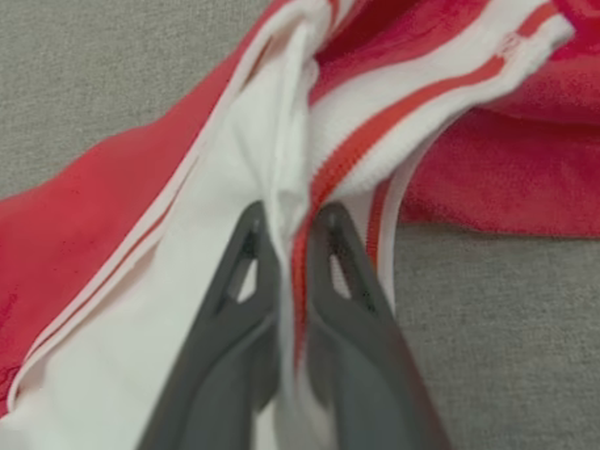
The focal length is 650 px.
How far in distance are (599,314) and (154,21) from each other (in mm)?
190

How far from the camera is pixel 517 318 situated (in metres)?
0.175

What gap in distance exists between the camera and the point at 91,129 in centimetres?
24.1

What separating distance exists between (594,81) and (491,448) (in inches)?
3.67

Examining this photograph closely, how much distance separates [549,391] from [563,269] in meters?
0.032

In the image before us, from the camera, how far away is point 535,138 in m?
0.175

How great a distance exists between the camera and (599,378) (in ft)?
0.546

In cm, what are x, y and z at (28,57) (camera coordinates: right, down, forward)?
(-11.8, -7.3, 27.0)

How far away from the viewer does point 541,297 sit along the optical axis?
176mm

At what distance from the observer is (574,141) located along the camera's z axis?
0.171m

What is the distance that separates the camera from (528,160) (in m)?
0.175

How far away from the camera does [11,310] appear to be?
20.7 cm

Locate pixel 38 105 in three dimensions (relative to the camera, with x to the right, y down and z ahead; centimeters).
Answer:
(-10.7, -4.9, 25.5)

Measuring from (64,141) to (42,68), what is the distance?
4.3cm

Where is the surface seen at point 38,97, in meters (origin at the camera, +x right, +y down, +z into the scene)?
(-0.107, -0.052, 0.257)

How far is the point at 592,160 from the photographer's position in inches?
6.69
